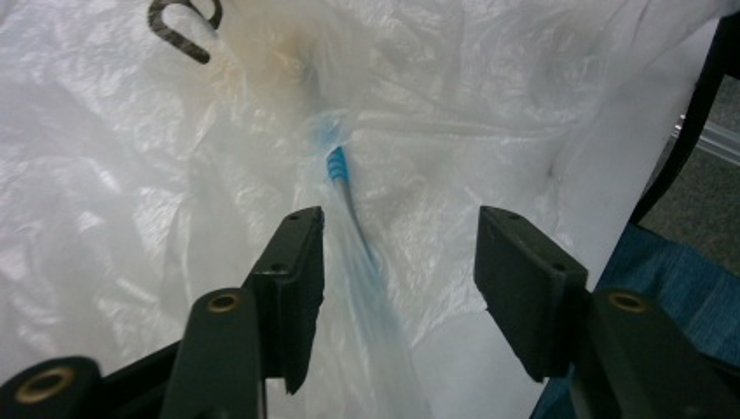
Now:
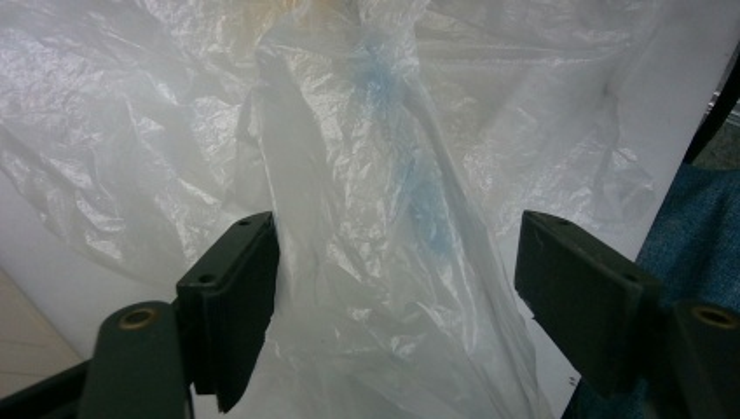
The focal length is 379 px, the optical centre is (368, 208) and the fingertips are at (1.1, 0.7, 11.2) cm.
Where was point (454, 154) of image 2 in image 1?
[400, 234]
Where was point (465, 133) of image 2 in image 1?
[412, 213]
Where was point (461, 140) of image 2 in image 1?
[408, 220]
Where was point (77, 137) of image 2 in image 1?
[16, 226]
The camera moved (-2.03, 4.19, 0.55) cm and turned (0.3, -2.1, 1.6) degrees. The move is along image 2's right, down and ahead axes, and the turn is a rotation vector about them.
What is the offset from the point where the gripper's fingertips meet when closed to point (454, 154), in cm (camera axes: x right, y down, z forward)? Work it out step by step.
In image 1: (400, 234)
Lens distortion: small
Without the rotation = (400, 234) rotated by (-0.3, 2.1, -1.6) degrees = (415, 235)
Parallax in y = 235 - 154 = 81 px
Pixels from centre = 235 - 208 = 27 px
Depth = (focal length * move down - pixels from centre * move ahead) / parallax = (379 * 4.19 - 27 * 0.55) / 81 = (1588.01 - 14.85) / 81 = 1573.16 / 81 = 19.4 cm
Right of the camera = (x - centre x) * depth / focal length = (454 - 368) * 19.4 / 379 = 4.4 cm
Down from the camera = (y - centre y) * depth / focal length = (154 - 208) * 19.4 / 379 = -2.8 cm
From the fingertips = (right, down, depth) - fingertips = (4.4, -2.8, 19.4) - (1.1, 0.7, 11.2) = (3.3, -3.5, 8.2) cm
Between the fingers? no
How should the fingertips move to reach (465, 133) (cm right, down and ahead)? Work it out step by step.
In image 1: (412, 213)
Lens distortion: small
Without the rotation = (412, 213) rotated by (-0.3, 2.1, -1.6) degrees = (426, 214)
Parallax in y = 214 - 133 = 81 px
Pixels from centre = 214 - 208 = 6 px
Depth = (focal length * move down - pixels from centre * move ahead) / parallax = (379 * 4.19 - 6 * 0.55) / 81 = (1588.01 - 3.3) / 81 = 1584.71 / 81 = 19.6 cm
Right of the camera = (x - centre x) * depth / focal length = (465 - 368) * 19.6 / 379 = 5.0 cm
Down from the camera = (y - centre y) * depth / focal length = (133 - 208) * 19.6 / 379 = -3.9 cm
From the fingertips = (right, down, depth) - fingertips = (5.0, -3.9, 19.6) - (1.1, 0.7, 11.2) = (3.9, -4.6, 8.4) cm
Between the fingers? no
